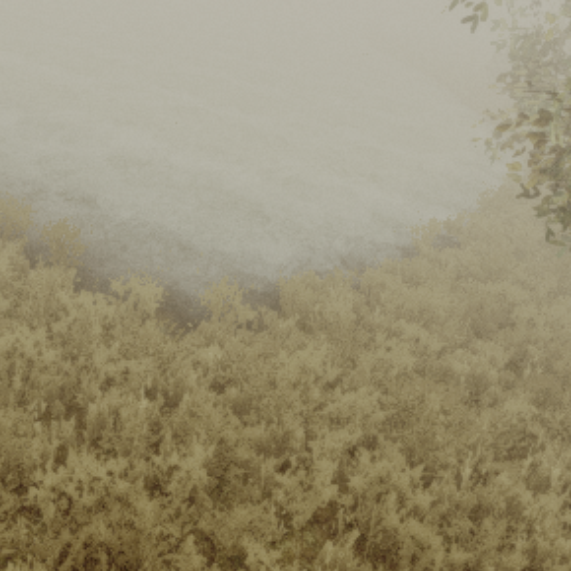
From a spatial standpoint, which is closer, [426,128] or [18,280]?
[18,280]

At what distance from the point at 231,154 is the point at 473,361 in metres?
8.55

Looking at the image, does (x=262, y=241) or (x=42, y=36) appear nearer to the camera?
(x=262, y=241)

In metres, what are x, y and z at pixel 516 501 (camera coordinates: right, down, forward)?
(1.86, 1.71, 5.49)

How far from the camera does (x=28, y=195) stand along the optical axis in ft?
30.1

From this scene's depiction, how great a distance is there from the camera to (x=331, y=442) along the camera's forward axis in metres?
5.24

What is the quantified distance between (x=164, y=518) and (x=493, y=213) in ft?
32.9

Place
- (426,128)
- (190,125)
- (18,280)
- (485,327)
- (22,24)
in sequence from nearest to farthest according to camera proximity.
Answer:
(18,280) → (485,327) → (190,125) → (426,128) → (22,24)

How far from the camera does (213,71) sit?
24.8m

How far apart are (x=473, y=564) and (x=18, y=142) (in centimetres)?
1008

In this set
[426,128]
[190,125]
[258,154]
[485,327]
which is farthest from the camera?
[426,128]

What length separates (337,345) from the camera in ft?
22.3

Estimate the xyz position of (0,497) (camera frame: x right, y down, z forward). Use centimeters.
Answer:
(-200, 146, 442)

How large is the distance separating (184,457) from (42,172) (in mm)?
7053

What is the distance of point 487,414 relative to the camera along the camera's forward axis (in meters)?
5.97

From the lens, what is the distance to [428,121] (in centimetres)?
2379

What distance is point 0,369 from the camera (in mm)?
5056

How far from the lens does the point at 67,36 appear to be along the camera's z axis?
24333mm

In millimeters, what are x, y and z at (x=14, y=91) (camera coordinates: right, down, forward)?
(-6631, -4783, 14555)

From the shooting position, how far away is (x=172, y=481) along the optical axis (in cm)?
483

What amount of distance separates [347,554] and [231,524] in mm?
826

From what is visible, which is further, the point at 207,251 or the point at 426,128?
the point at 426,128

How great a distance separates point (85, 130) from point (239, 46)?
2302cm
